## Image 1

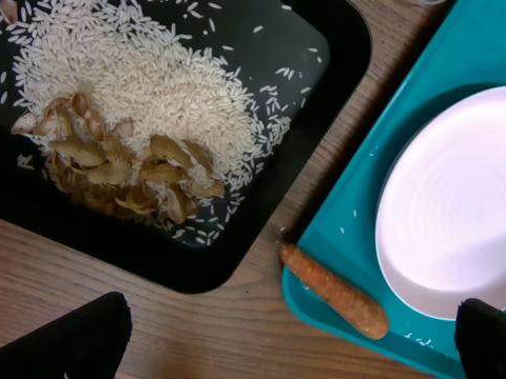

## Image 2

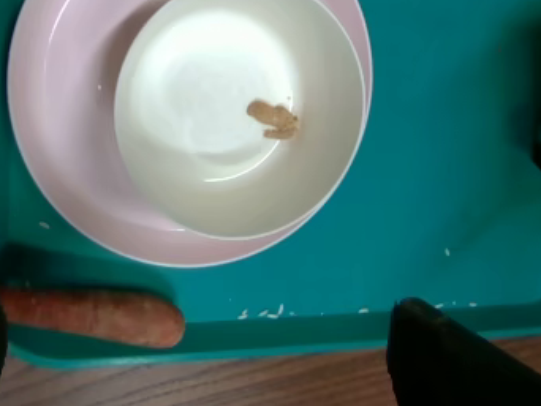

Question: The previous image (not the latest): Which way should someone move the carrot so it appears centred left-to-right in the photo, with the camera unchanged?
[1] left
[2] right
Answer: 1

